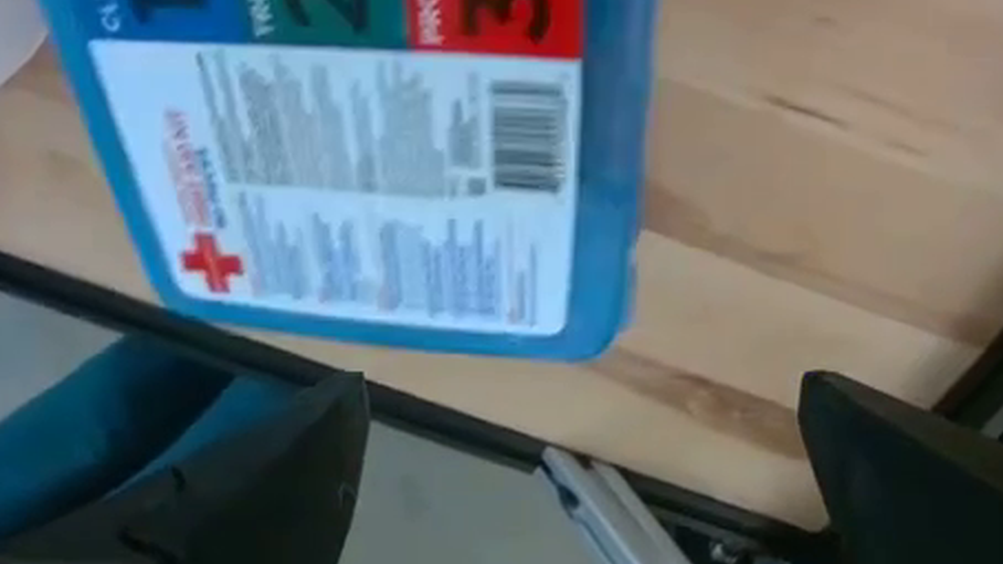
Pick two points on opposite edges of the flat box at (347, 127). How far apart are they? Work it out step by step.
Real size ≈ 13.3 cm
Edge pixels: (91, 127), (643, 127)
Apparent size = 643 − 91 = 552 px
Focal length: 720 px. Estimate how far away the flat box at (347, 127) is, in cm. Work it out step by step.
Distance = focal length × real size ÷ apparent size = 720 × 13.3 ÷ 552 = 17.3 cm
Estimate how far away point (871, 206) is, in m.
0.198
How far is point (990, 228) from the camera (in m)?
0.196
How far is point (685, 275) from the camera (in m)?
0.221
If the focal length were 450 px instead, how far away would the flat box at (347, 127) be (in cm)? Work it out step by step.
Distance = focal length × real size ÷ apparent size = 450 × 13.3 ÷ 552 = 10.8 cm
